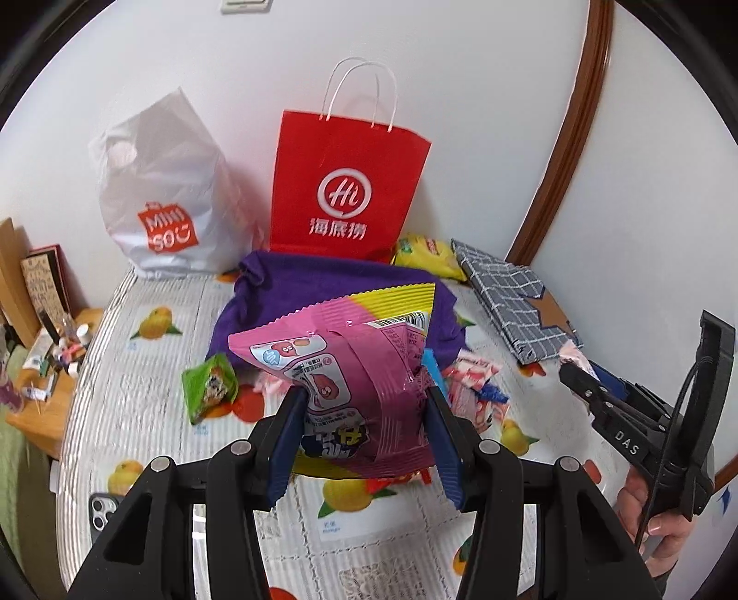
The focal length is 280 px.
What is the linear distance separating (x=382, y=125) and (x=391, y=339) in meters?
0.470

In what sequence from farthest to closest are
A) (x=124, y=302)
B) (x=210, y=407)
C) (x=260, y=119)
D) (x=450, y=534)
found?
(x=260, y=119) > (x=124, y=302) > (x=210, y=407) > (x=450, y=534)

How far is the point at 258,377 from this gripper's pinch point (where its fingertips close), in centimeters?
23.7

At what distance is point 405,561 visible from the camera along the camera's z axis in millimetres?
204

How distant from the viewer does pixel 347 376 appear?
101 millimetres

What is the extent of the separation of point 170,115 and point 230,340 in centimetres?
32.0

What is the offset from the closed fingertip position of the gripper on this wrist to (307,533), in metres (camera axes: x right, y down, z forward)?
(-0.053, 0.166, 0.078)

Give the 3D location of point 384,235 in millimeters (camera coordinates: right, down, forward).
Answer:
(36, -148, 479)

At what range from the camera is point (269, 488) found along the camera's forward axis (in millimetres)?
63

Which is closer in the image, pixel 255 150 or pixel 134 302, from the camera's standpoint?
pixel 134 302

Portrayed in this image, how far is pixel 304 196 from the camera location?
40.5 centimetres

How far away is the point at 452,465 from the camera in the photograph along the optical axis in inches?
2.84

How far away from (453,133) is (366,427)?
609 millimetres

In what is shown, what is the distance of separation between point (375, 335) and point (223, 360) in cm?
22.0

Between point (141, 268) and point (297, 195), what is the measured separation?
296 mm

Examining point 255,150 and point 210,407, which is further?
point 255,150

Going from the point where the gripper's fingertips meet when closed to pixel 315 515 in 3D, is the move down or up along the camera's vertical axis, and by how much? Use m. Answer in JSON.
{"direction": "down", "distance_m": 0.154}

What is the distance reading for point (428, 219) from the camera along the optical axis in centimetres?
63.0

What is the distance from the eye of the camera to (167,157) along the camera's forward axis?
24.5cm

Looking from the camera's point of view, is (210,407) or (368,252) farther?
(368,252)

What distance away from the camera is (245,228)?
0.427 m

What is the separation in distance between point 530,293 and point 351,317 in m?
0.657

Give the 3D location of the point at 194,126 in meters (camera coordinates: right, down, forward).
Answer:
(-0.223, -0.255, 0.257)

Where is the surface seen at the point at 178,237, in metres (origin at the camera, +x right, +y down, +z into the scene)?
(-0.281, -0.126, 0.350)

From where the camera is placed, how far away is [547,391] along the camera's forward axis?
1.377 feet

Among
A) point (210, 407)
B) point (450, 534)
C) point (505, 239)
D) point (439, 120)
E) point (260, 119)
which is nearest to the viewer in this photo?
point (450, 534)

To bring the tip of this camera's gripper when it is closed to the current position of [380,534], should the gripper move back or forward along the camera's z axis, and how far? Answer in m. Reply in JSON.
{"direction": "forward", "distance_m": 0.091}
